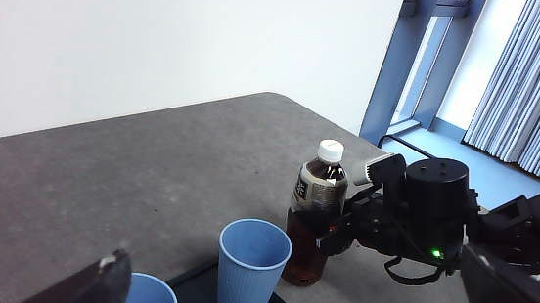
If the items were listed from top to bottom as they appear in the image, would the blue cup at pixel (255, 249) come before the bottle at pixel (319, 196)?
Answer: no
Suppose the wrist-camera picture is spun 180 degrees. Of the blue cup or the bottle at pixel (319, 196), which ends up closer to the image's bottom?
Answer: the bottle
